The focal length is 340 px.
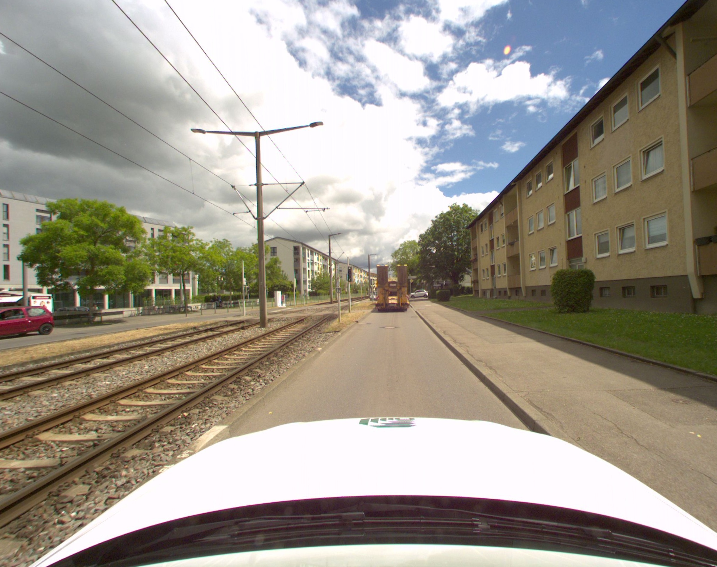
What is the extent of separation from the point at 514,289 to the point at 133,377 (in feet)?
93.0

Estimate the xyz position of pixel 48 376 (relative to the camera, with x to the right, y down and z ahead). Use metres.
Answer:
(-7.24, 2.16, 8.58)

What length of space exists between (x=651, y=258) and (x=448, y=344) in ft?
33.0

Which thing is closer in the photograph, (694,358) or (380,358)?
(694,358)

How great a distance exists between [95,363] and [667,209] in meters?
19.2

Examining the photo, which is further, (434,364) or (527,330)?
(527,330)

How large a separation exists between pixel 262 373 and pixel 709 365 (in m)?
7.78

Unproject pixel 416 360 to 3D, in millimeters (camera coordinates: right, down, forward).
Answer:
(1302, 1685, 7444)

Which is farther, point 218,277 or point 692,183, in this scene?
point 218,277

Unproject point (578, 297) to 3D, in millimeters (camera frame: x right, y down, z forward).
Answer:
(8759, 564, 12956)

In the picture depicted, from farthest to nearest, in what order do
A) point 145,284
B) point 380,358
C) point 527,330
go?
point 145,284
point 527,330
point 380,358

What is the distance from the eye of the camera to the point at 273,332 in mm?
14887

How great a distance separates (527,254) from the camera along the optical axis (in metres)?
25.8

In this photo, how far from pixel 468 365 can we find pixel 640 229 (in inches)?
475

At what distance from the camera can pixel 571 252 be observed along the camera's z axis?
19117 millimetres

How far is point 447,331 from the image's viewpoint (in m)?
11.8

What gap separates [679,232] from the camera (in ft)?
37.0

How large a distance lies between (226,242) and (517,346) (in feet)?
130

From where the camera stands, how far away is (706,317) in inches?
334

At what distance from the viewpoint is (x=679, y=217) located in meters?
11.3

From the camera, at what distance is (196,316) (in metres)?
28.5

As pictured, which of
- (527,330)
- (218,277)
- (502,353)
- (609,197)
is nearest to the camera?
(502,353)

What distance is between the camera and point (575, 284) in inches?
509
